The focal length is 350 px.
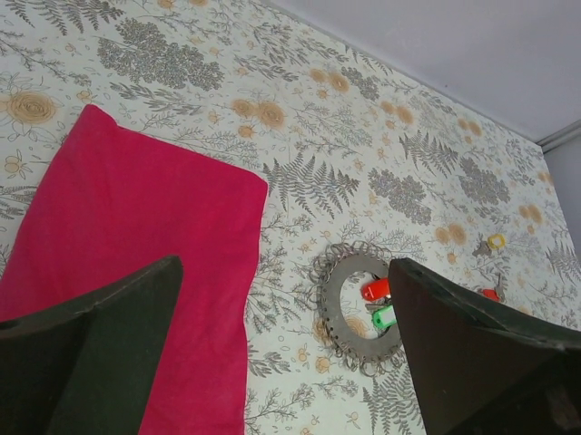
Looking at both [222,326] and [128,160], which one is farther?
[128,160]

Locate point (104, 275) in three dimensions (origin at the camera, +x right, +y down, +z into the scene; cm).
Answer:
(-16.9, 4.8, 31.6)

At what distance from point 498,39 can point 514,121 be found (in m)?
0.264

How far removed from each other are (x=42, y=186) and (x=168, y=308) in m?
0.271

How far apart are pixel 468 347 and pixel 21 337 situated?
9.6cm

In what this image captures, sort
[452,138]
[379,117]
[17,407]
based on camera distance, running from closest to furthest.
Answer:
[17,407] → [379,117] → [452,138]

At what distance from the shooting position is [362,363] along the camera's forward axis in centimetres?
41.7

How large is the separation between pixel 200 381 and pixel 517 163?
812 millimetres

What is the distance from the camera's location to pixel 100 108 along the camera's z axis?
0.387m

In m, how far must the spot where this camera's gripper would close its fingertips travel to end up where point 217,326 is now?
0.214

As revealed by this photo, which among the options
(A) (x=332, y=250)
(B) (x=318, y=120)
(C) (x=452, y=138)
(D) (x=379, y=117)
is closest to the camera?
(A) (x=332, y=250)

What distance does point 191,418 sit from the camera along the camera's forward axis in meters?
0.301

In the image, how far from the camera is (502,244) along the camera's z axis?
0.640 meters

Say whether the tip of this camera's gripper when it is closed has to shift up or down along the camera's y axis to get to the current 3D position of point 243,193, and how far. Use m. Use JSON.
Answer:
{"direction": "up", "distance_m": 0.052}

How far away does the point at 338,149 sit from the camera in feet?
1.761

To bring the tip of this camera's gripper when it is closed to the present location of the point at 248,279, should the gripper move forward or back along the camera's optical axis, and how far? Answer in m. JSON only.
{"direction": "forward", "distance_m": 0.228}

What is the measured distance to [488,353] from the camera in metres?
0.078

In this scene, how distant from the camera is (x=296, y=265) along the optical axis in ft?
1.399

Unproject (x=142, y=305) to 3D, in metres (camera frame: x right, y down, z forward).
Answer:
(-0.048, 0.027, 0.112)

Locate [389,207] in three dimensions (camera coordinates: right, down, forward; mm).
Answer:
(149, -22, 540)

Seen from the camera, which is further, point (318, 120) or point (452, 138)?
point (452, 138)

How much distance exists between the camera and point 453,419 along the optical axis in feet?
0.311

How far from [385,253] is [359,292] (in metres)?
0.079

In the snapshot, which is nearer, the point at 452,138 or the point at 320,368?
the point at 320,368

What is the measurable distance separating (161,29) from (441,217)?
1.671 ft

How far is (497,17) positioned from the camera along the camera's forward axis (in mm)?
627

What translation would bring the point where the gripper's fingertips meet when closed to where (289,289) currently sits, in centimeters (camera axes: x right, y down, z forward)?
(0.0, 5.9, 26.0)
